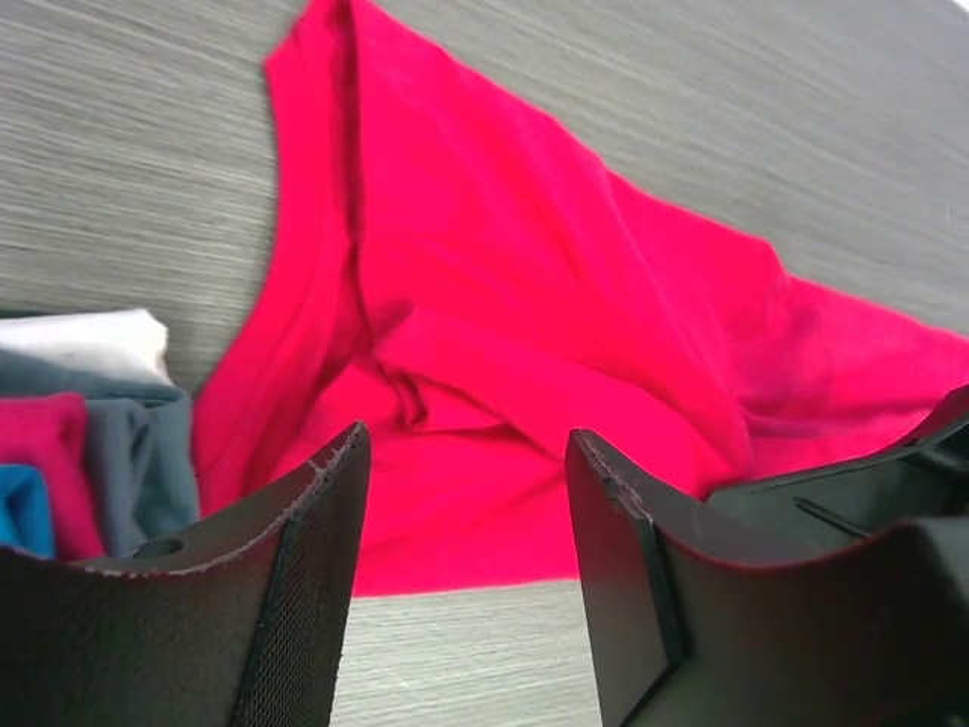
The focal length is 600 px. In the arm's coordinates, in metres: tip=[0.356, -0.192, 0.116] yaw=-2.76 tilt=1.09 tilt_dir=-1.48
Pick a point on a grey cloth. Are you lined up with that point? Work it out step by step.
Grey cloth: at (167, 500)
Going straight down, the gripper lands at: (357, 442)
Offset right in the image ≈ -0.065 m
Offset up in the image ≈ -0.018 m
Image right, in the arm's axes = (cos(yaw), sin(yaw)) = (cos(-2.76), sin(-2.76)) = (-0.928, -0.372)
Image up, in the arm's axes = (-sin(yaw), cos(yaw)) = (0.372, -0.928)
Move = offset right · image right + offset up · image up = -0.065 · (-0.928, -0.372) + (-0.018) · (0.372, -0.928) = (0.054, 0.041) m
Target = tip + move = (0.356, -0.192) + (0.054, 0.041) = (0.410, -0.151) m
Distance to move = √(0.054² + 0.041²) = 0.068 m
Lined up (within 0.02 m)? 0.068 ≥ 0.02, so no
